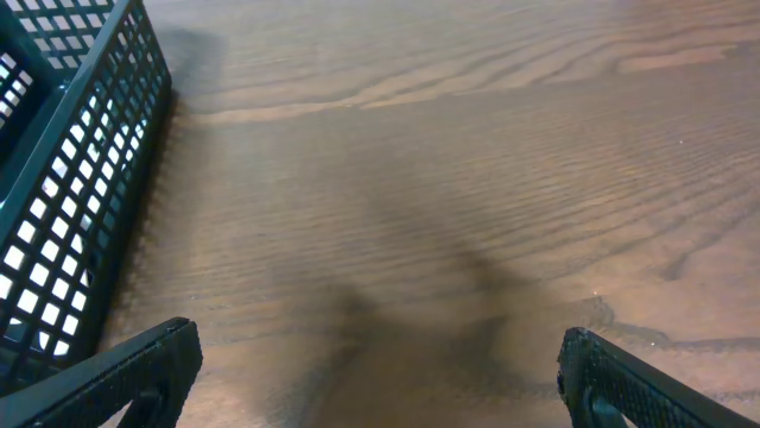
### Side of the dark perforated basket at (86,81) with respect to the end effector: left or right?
Left.

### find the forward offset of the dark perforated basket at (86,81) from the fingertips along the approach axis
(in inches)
Approximately 5.6 inches.

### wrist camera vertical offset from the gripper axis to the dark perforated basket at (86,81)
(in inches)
Up 2.0 inches.

